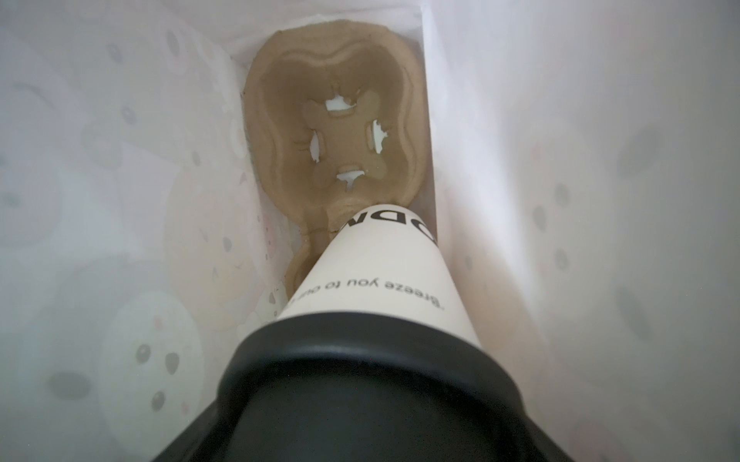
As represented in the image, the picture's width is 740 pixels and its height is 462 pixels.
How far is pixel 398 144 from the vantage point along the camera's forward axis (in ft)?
0.56

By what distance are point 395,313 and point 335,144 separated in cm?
15.8

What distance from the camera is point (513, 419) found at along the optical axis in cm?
6.2

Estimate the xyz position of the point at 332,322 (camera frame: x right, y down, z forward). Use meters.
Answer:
(-0.007, 0.018, 0.061)

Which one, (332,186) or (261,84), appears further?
(332,186)

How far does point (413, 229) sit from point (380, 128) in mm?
97

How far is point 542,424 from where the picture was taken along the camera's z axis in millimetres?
148

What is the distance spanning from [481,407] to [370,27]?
17.3 cm

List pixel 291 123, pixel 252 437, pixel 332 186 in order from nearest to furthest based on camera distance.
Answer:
pixel 252 437
pixel 291 123
pixel 332 186

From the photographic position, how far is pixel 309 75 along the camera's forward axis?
163 mm

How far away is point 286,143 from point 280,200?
0.121ft

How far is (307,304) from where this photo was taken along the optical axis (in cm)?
7.3

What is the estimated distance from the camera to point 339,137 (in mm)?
191

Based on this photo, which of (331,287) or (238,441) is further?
(331,287)

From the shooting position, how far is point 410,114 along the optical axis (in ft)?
0.51

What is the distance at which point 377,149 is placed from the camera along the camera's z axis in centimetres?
19.5

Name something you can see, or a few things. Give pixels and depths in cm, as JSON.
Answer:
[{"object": "brown pulp carrier", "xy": [340, 132], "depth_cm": 19.0}, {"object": "white cup", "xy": [380, 272], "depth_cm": 8.2}]

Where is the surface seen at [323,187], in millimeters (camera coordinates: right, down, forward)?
(-31, -39, 202)
